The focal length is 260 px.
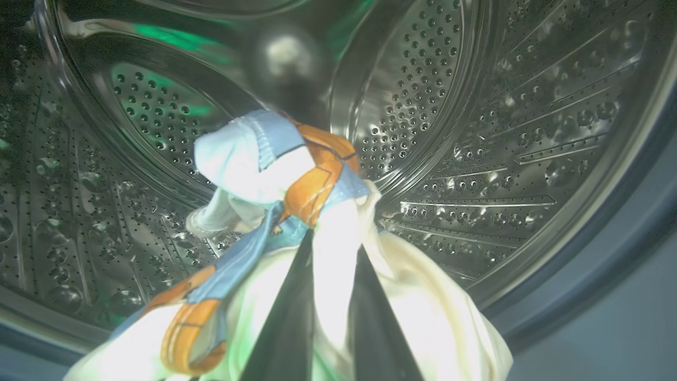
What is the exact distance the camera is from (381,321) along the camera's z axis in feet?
0.206

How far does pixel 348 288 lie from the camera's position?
0.243ft

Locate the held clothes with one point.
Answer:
(254, 164)

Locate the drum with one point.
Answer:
(529, 132)
